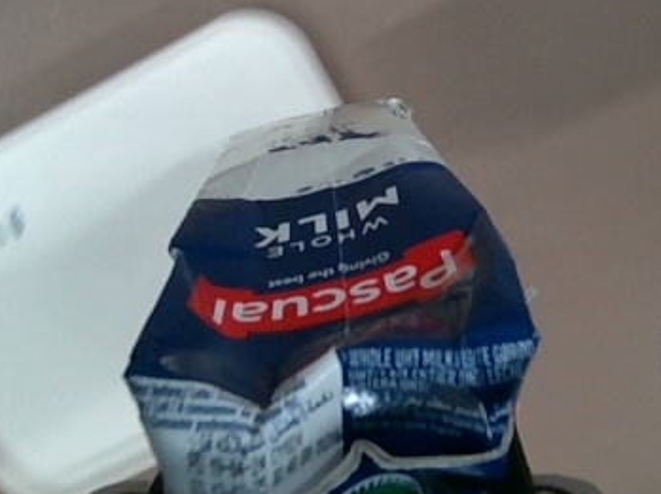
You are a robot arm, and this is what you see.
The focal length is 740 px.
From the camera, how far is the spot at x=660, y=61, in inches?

14.9 in, roughly.

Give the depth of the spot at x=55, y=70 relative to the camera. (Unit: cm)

The spot at x=55, y=70 sits about 38.9 cm away.

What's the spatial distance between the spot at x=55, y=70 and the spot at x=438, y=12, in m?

Around 0.202 m.

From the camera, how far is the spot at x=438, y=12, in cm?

Roughly 37.1 cm.

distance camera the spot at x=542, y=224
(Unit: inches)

It's 16.7 in away.

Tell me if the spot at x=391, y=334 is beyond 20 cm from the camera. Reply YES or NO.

NO

